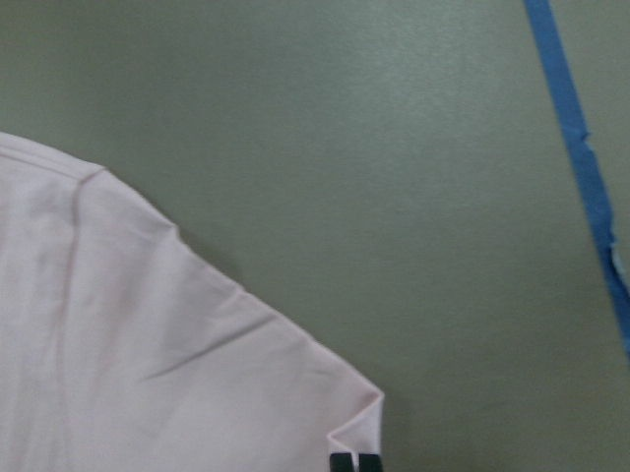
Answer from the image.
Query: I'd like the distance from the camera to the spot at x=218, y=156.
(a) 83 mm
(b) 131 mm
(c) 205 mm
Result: (c)
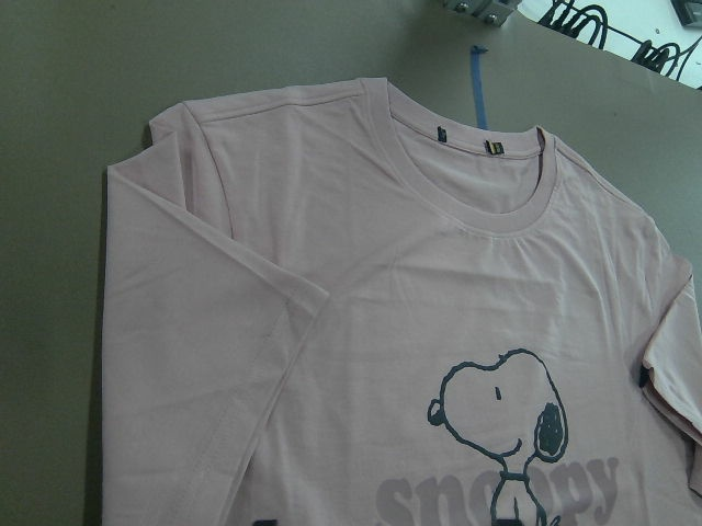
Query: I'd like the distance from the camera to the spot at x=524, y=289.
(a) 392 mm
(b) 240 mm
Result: (a)
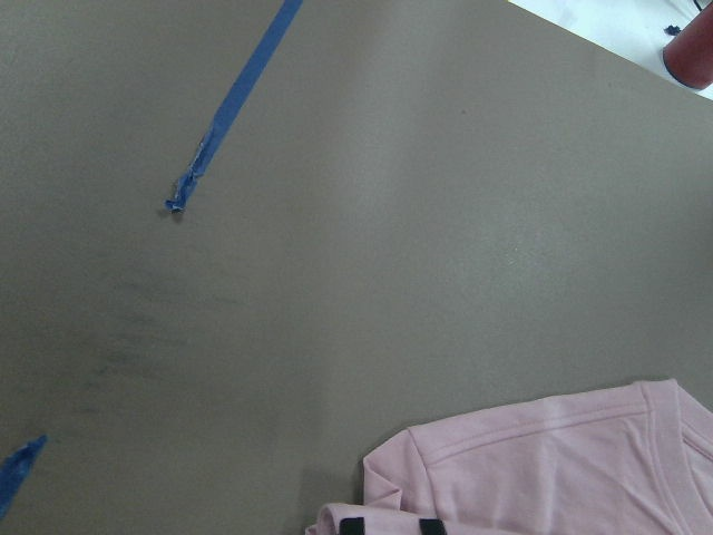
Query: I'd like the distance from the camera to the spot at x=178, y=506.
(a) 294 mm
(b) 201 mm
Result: (b)
